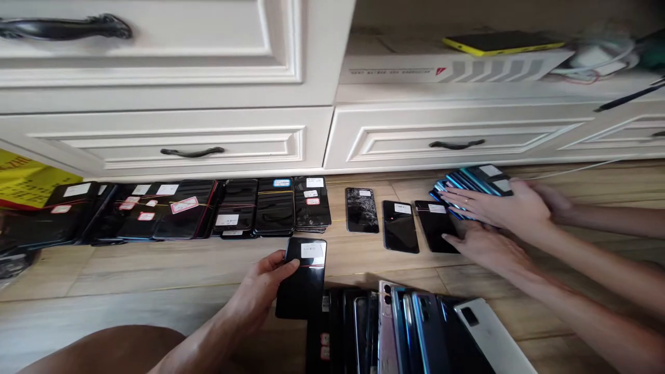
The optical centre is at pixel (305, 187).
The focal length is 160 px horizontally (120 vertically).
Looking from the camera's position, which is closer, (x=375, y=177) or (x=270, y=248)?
(x=270, y=248)

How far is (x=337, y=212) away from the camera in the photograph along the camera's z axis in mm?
424

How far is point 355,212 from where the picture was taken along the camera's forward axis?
1.381ft

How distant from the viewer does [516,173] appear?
0.382m

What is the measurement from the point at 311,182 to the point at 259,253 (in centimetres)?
24.8

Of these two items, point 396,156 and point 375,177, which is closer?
point 396,156

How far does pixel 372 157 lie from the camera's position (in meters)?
0.348

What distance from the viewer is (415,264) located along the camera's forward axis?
359mm

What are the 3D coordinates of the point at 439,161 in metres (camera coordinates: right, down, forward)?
(0.304, -0.077, 0.367)

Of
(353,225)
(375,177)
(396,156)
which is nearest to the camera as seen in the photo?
(396,156)

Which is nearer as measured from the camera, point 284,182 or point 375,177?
point 284,182

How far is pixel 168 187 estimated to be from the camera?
346 millimetres

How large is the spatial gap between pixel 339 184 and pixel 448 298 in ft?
1.275

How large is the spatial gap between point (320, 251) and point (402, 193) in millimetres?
328

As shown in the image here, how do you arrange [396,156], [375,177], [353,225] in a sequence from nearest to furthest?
[396,156] → [353,225] → [375,177]

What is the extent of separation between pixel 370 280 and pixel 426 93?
47.1 cm

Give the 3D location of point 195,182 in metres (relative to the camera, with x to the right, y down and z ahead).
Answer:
(-0.245, -0.014, 0.361)

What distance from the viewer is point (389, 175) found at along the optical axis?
1.651 ft

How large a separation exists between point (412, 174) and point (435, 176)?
0.071 meters

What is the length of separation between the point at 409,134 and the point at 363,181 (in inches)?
9.01

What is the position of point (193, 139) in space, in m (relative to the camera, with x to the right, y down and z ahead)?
(-0.188, -0.106, 0.271)

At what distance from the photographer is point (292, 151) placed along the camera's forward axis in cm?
32.0

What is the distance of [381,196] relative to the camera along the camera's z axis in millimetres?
456
